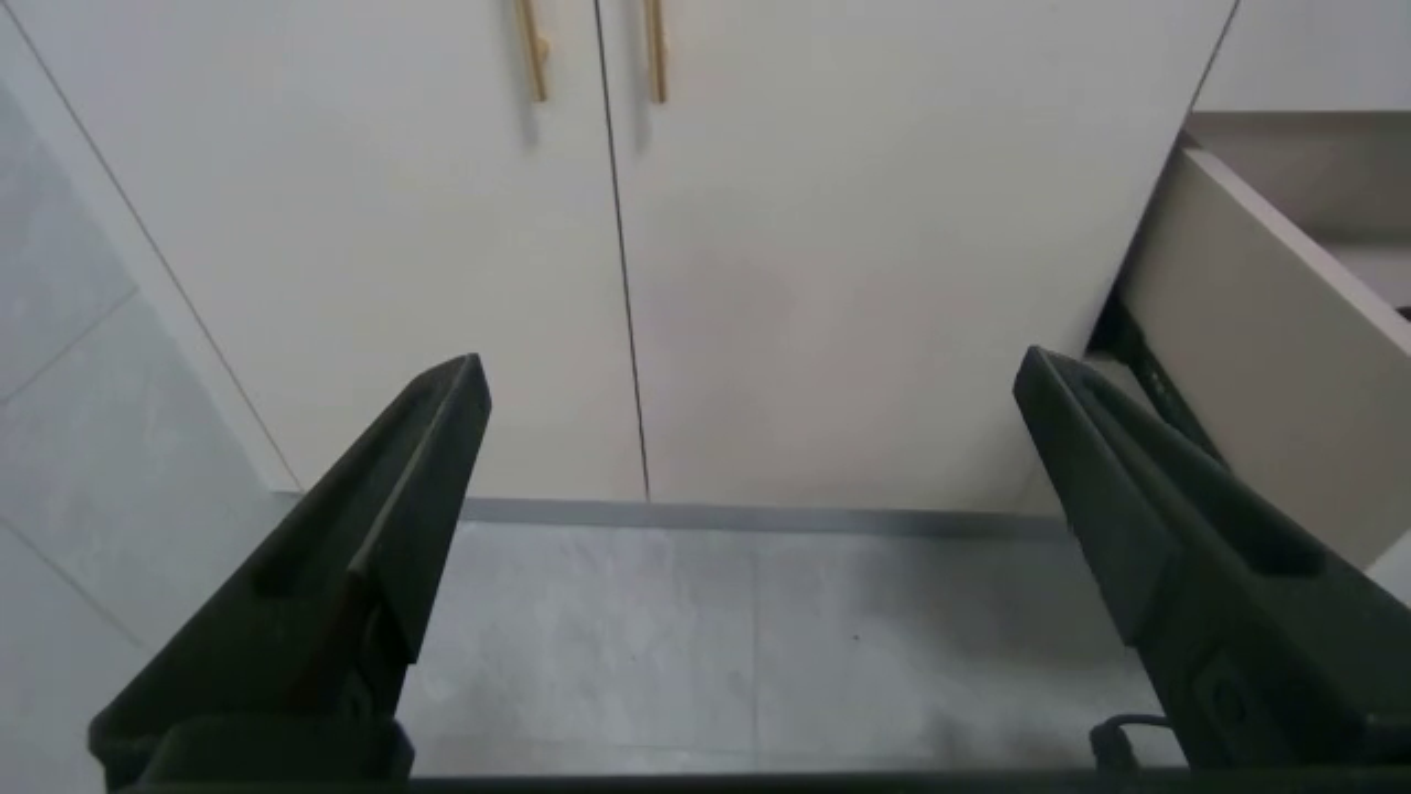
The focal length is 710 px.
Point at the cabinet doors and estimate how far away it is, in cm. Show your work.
Pixel: (660, 243)
Edge pixels: (627, 253), (1123, 253)
Size in pixels = 1123 - 627 = 496 px
True size ≈ 40.4 cm
Depth = focal length × true size / size in pixels = 710 × 40.4 / 496 = 57.8 cm
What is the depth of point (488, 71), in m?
0.489
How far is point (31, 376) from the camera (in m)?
0.530
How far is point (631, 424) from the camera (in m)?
0.729
